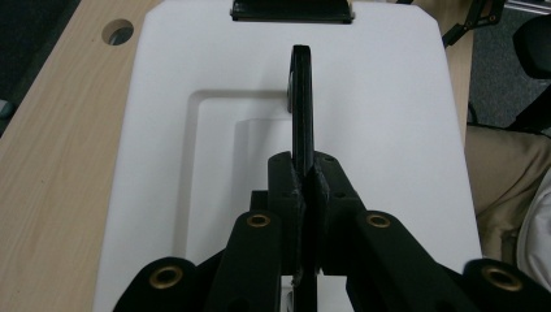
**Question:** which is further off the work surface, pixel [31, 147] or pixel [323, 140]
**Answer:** It's pixel [323, 140].

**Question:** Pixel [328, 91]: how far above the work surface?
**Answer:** Its height is 195 mm.

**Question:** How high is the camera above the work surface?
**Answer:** It's 346 mm up.

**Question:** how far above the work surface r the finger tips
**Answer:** I'd estimate 236 mm.

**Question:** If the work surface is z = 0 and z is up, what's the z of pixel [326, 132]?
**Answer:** It's 194 mm up.

